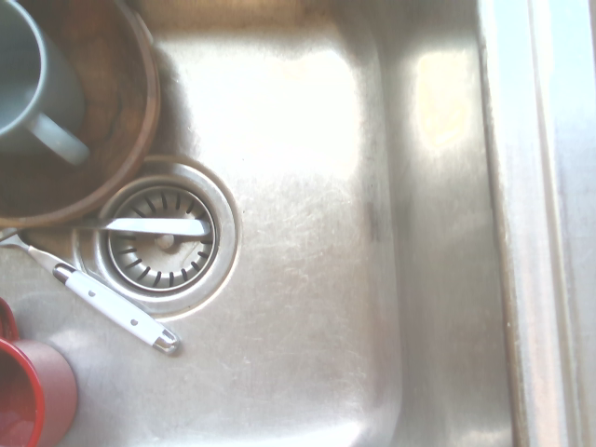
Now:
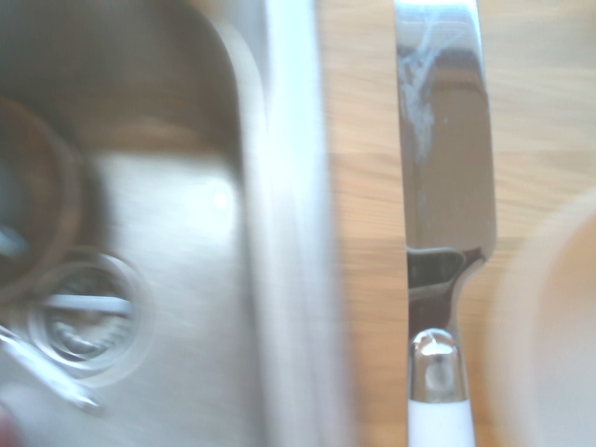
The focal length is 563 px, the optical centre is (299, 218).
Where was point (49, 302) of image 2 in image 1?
[117, 227]
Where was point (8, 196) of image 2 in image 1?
[57, 82]
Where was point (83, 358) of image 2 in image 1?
[157, 291]
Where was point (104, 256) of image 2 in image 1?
[180, 164]
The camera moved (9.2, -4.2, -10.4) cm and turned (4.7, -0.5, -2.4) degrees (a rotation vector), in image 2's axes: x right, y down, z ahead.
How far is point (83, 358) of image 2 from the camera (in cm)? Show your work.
Match in image 1: (157, 291)
Lens distortion: small
Corrected for the turn = (157, 291) rotated by (-4.7, 0.5, 2.4) degrees = (156, 332)
Shift in x = 156 - 83 = 73 px
Pixels from centre = 156 - 299 = -143 px
Depth = (focal length × move right - pixels from centre × move ahead) / shift = (563 × 9.2 - (-143) × (-10.4)) / 73 = (5179.6 - 1487.2) / 73 = 3692.4 / 73 = 50.6 cm
